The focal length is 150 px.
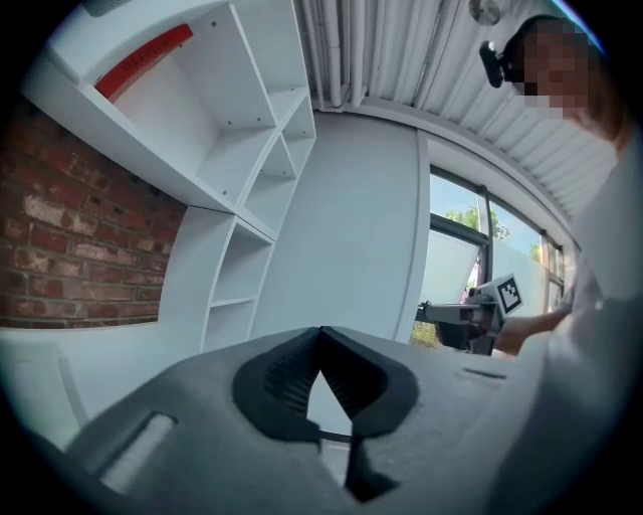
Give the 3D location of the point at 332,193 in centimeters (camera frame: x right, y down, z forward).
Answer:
(7.3, -43.4, 100.9)

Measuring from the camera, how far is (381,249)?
91.4cm

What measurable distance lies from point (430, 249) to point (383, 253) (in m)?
0.709

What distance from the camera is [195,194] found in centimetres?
28.7

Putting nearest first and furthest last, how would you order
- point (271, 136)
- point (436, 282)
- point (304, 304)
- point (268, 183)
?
point (271, 136)
point (268, 183)
point (304, 304)
point (436, 282)

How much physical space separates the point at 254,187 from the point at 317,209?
0.439m

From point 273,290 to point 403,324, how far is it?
0.840 m

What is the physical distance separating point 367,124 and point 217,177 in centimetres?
145.9

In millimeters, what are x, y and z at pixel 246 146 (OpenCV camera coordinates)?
(-238, -347, 390)

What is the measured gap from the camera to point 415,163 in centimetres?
101.7

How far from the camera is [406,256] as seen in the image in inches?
35.31

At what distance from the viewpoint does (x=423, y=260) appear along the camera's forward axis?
34.52 inches

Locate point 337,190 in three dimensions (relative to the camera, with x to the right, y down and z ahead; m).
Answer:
(0.108, -0.457, 1.009)

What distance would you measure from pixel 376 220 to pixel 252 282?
2.666 ft

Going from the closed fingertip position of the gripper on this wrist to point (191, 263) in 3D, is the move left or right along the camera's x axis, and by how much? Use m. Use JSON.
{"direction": "left", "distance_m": 0.385}

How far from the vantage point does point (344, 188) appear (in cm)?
100.8

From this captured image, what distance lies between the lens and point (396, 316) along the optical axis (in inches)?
32.92

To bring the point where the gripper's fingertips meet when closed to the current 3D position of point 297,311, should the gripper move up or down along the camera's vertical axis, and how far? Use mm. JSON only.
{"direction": "down", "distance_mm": 287}

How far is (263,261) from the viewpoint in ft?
2.038

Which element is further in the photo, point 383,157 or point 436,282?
point 436,282

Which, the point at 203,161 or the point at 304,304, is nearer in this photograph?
the point at 203,161

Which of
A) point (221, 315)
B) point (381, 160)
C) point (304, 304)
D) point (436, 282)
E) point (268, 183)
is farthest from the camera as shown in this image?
point (436, 282)

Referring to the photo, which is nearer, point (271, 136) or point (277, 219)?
point (271, 136)

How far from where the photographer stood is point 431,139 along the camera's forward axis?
1049 mm

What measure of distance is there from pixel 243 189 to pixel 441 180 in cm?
195.9

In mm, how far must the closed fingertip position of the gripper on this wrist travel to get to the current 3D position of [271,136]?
540

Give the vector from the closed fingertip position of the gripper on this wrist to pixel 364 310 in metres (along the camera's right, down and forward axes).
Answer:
(0.246, 0.272, 0.745)
